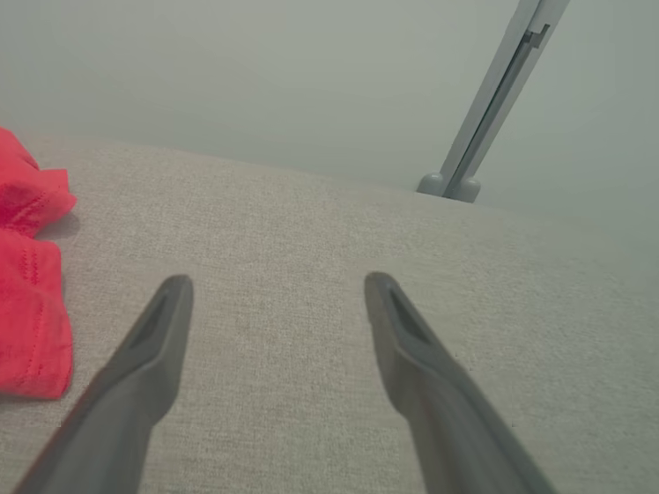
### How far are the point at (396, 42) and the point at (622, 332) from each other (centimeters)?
50.9

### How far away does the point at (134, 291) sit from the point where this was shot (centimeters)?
23.1

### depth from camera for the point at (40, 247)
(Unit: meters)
0.206

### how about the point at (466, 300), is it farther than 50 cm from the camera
no

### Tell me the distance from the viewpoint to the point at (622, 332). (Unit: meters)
0.317

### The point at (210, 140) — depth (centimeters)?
71.5

